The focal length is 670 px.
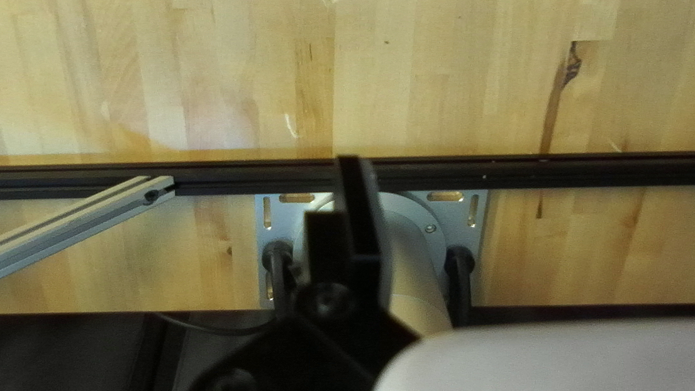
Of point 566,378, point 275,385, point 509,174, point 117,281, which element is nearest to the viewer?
point 566,378

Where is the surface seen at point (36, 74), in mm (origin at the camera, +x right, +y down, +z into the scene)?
(-225, -88, 457)

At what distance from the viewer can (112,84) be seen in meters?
0.464

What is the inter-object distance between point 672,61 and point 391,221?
0.228 metres

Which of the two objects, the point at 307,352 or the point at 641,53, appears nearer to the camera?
the point at 307,352

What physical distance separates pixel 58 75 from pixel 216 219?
0.165 metres

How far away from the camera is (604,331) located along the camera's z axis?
0.271ft

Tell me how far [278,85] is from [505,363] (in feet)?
1.357

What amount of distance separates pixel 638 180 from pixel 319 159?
0.790 feet

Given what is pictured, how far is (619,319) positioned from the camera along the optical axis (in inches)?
24.30

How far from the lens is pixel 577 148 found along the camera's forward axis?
518 mm

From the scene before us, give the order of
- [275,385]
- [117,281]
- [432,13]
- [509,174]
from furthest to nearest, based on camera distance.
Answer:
[117,281] > [509,174] > [432,13] > [275,385]

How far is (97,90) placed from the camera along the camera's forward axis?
466 mm

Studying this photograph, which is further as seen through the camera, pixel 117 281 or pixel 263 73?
pixel 117 281

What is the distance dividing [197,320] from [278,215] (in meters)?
0.148

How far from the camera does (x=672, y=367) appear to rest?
0.078 meters

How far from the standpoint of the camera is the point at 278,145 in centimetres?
50.0

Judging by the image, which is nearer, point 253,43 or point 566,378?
point 566,378

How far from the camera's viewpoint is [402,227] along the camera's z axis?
0.503 meters

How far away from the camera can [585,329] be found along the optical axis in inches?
3.27

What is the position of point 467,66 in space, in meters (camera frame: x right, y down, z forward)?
(0.085, -0.092, 0.477)

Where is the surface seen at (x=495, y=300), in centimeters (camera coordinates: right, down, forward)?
(12.9, 9.2, 59.9)

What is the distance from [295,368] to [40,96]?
0.437 metres
